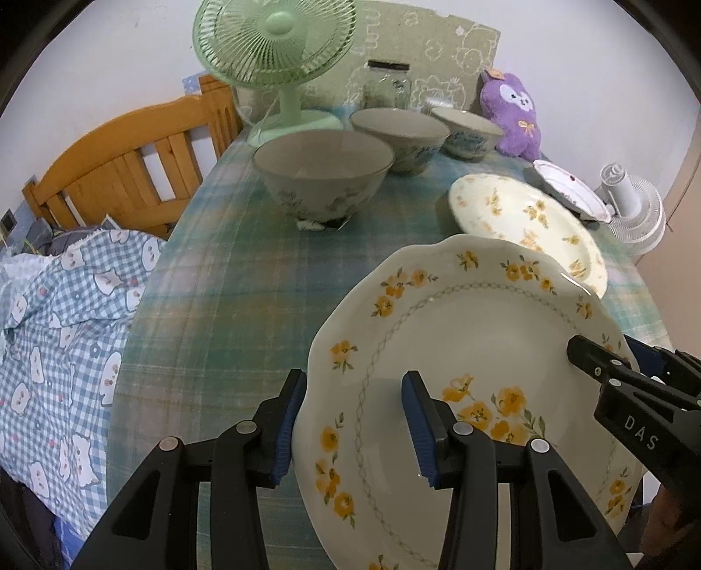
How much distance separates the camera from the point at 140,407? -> 14.8 centimetres.
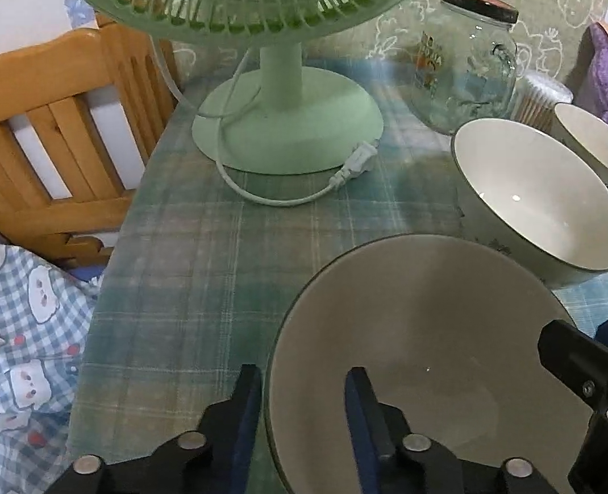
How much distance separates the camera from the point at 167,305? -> 19.1 centimetres.
